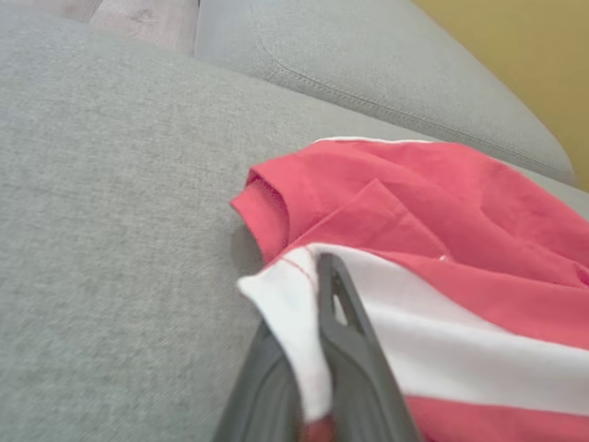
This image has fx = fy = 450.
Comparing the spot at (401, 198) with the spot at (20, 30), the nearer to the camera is the spot at (401, 198).
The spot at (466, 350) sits 11.4 centimeters from the camera.
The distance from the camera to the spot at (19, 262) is 13.7 centimeters.
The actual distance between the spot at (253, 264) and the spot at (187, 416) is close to 6.3 centimeters.
